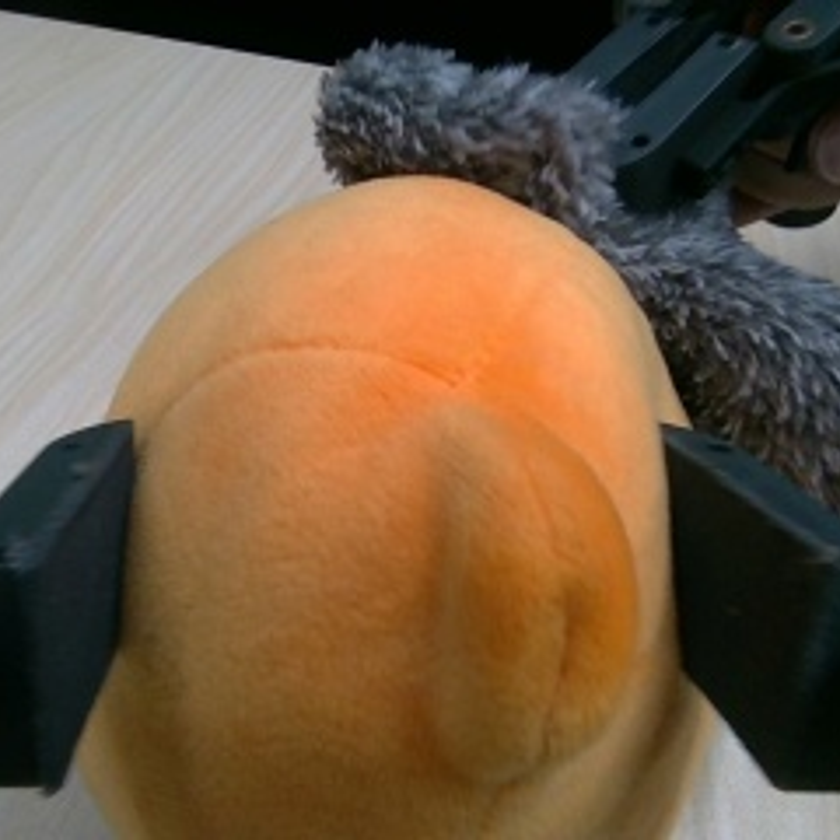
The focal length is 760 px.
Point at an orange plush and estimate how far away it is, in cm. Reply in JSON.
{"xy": [397, 526], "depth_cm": 7.5}
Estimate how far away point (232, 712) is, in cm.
7.8
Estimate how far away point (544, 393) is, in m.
0.078
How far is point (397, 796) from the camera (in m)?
0.075
